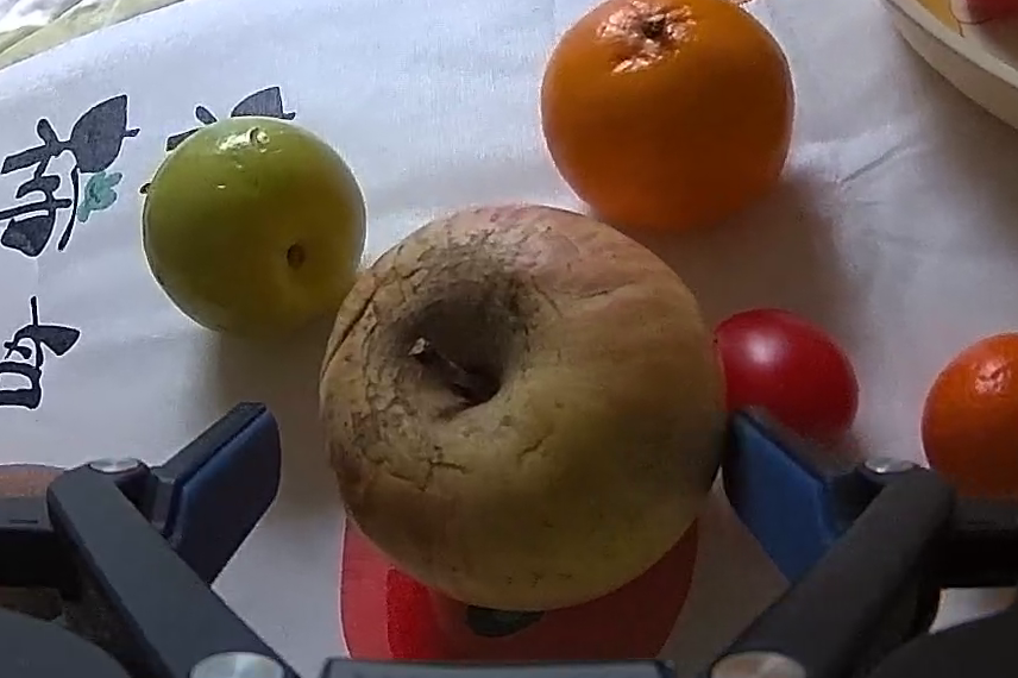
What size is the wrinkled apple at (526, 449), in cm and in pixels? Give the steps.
Physical size: about 6.1 cm
Edges: (502, 206), (543, 612)
Size in pixels = sqrt((543 - 502)^2 + (612 - 206)^2) = 408 px
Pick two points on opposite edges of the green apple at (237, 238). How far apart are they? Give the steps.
Physical size: about 5.4 cm
Edges: (172, 301), (331, 148)
Size in pixels = sqrt((331 - 172)^2 + (301 - 148)^2) = 221 px
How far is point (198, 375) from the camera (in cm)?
22.2
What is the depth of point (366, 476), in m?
0.122
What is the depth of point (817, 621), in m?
0.065
